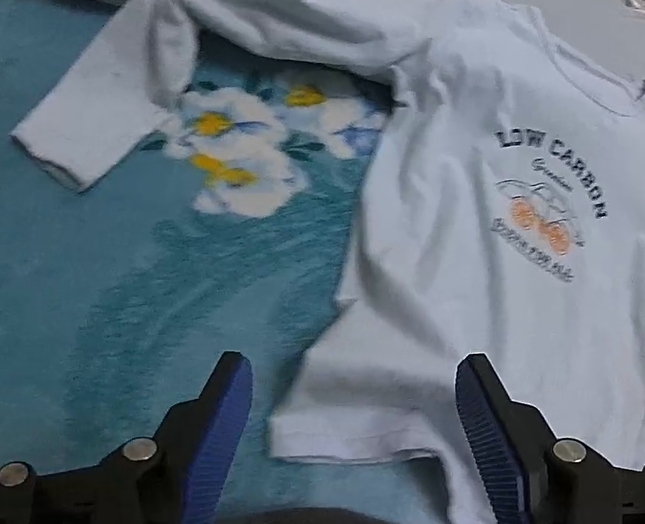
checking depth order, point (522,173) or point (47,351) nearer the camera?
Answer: Point (47,351)
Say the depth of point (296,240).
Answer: 11.7 in
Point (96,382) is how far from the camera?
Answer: 9.4 in
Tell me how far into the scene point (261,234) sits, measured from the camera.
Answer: 11.6 in
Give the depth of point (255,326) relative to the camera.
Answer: 10.8 in
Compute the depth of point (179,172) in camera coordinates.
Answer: 11.6 in
